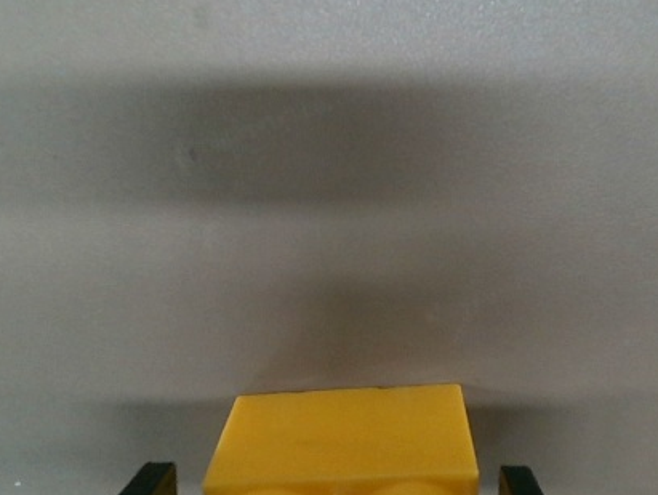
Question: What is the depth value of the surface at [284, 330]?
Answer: 0.167 m

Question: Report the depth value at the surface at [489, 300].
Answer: 0.159 m

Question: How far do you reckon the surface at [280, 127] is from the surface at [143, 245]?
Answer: 0.047 m

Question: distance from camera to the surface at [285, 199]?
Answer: 0.155 m

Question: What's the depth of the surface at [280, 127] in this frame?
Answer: 0.149 m

